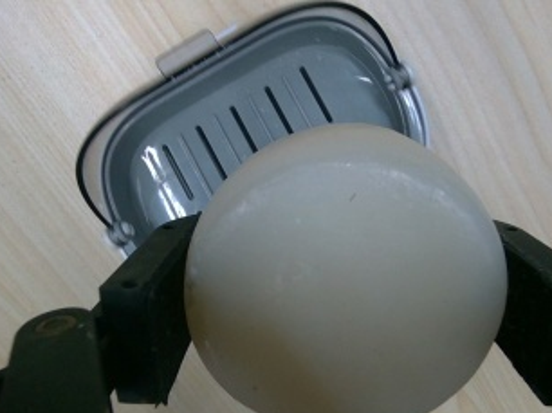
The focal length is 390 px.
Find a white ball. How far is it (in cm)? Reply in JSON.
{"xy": [345, 293], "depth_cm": 7.3}
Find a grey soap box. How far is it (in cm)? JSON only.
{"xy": [302, 71], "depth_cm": 17.8}
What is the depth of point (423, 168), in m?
0.070
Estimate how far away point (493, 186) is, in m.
0.202
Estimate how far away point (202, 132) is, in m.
0.180
